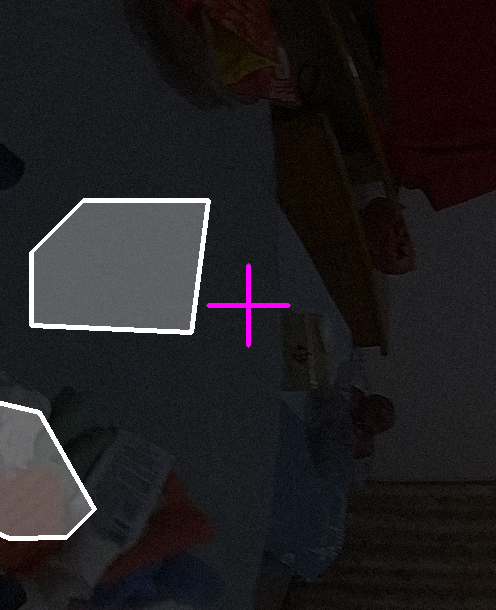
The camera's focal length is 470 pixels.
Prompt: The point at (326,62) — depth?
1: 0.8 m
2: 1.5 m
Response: 2

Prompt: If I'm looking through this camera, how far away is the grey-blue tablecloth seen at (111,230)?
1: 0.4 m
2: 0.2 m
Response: 1

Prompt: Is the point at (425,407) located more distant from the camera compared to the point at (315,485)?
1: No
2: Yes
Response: 2

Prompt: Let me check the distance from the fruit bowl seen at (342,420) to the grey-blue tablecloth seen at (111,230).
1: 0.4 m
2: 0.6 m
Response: 2

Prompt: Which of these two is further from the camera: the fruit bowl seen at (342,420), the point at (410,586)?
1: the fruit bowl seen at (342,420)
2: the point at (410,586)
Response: 2

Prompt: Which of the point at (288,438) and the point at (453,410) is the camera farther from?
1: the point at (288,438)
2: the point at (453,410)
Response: 2

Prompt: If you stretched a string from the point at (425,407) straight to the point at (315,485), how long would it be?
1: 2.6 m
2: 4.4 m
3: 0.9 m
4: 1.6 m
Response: 4

